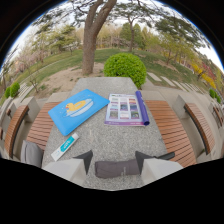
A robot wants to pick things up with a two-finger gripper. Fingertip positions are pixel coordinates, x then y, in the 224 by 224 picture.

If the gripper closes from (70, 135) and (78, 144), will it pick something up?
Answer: Yes

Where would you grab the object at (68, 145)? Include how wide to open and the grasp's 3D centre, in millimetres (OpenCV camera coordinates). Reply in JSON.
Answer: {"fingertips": [[62, 140], [74, 149]], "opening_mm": 81, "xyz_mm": [-198, 144, 337]}

